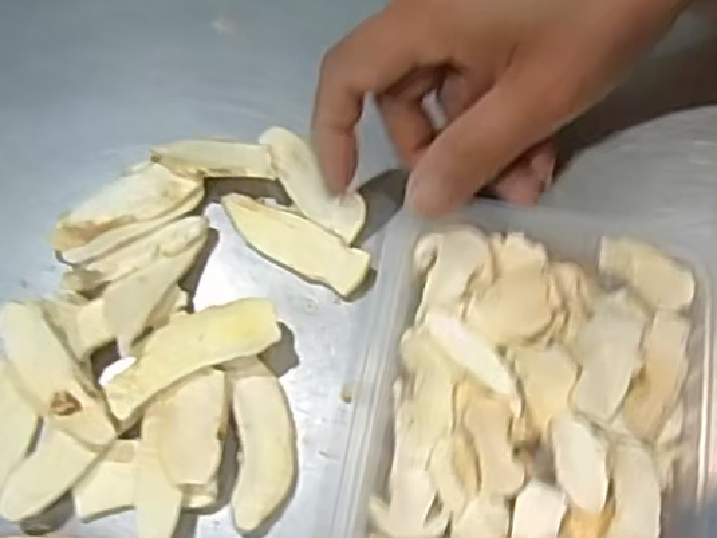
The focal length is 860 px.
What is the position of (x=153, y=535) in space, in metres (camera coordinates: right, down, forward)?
(-0.068, 0.090, 0.290)

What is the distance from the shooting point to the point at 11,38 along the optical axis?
402 millimetres

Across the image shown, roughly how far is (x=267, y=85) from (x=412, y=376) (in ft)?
0.495

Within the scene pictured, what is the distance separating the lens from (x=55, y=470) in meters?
0.307

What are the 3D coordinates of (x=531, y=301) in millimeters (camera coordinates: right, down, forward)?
(63, 12, 308)

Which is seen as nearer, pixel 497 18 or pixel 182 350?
pixel 497 18

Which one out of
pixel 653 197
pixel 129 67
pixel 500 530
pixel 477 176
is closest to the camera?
pixel 500 530

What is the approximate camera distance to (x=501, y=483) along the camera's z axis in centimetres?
28.4

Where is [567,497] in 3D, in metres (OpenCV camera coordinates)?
(0.071, 0.077, 0.279)

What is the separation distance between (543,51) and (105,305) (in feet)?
0.593

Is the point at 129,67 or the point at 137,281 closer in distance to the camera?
the point at 137,281

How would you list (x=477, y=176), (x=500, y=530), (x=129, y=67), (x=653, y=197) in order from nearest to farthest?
(x=500, y=530) < (x=477, y=176) < (x=653, y=197) < (x=129, y=67)

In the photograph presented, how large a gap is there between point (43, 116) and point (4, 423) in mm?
135

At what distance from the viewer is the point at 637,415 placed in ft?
0.944

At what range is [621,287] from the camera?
31.0 centimetres

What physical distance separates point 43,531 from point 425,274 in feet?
0.527

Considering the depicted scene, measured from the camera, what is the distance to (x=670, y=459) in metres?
0.279

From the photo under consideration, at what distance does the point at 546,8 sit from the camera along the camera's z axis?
0.279 meters

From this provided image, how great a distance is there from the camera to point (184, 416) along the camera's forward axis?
30.9 centimetres

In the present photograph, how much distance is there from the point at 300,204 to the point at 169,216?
5.0cm

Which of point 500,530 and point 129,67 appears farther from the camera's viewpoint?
point 129,67

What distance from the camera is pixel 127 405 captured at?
1.008ft
